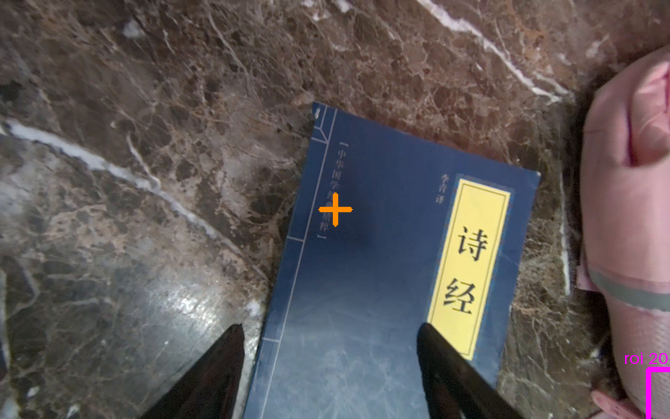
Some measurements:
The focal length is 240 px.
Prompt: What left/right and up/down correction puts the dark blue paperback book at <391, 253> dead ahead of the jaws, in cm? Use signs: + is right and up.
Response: (+4, +1)

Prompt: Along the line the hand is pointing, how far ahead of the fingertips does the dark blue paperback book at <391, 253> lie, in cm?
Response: 4

